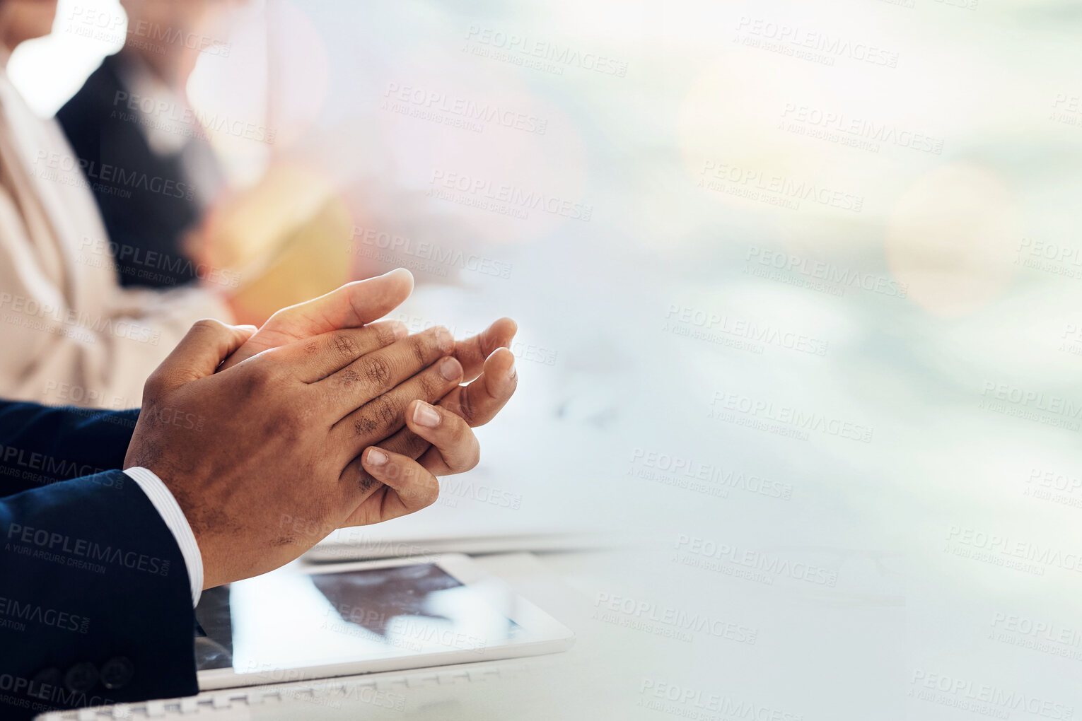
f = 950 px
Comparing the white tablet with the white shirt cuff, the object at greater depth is the white tablet.
